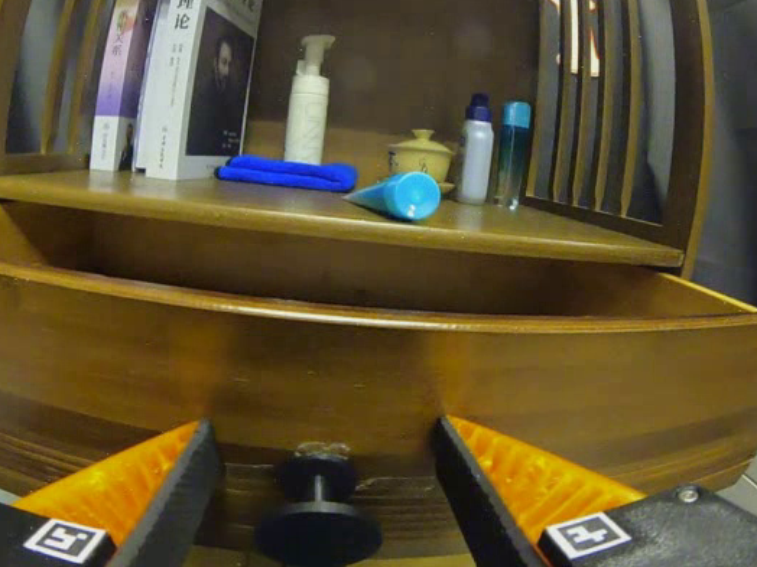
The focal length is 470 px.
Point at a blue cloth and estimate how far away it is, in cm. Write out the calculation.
Position in the image: (259, 170)
Edges: (225, 165), (355, 180)
Apparent size = sqrt((355 - 225)^2 + (180 - 165)^2) = 131 px
Physical size ≈ 13.9 cm
Distance from the camera = focal length * physical size / apparent size = 470 * 13.9 / 131 = 49.9 cm
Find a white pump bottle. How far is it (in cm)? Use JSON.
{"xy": [304, 134], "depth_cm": 52.6}
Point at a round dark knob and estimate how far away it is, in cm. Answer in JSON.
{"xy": [317, 535], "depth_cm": 10.7}
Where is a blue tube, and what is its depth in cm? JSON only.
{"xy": [406, 196], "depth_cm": 29.4}
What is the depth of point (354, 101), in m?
0.629
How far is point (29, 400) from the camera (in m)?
0.141
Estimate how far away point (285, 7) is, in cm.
60.7
